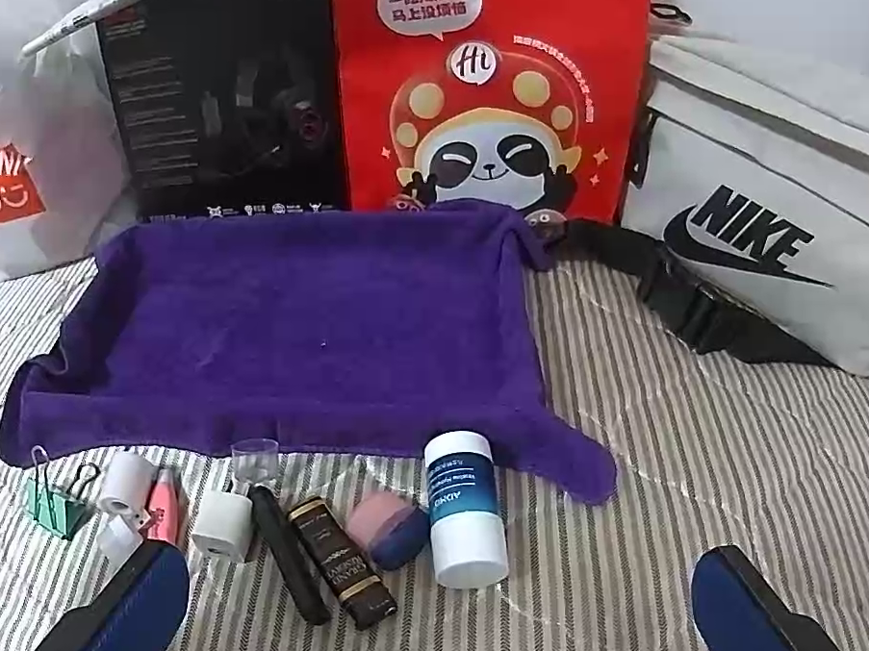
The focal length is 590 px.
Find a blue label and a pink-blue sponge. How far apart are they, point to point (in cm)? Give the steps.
Blue label: pixel (463, 499), depth ≈ 28.1 cm
Pink-blue sponge: pixel (389, 529), depth ≈ 28.8 cm
Difference across the image ≈ 4.0 cm
Depth difference = 28.8 - 28.1 = 0.7 cm
Total distance = √(difference across the image² + depth difference²) = √(4.0² + 0.7²) = 4.1 cm
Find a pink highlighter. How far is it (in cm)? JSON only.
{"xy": [163, 508], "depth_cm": 30.1}
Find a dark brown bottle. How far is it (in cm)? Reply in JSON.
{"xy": [344, 561], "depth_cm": 28.4}
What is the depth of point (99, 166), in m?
0.453
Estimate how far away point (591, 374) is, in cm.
38.6
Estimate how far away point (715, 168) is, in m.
0.387
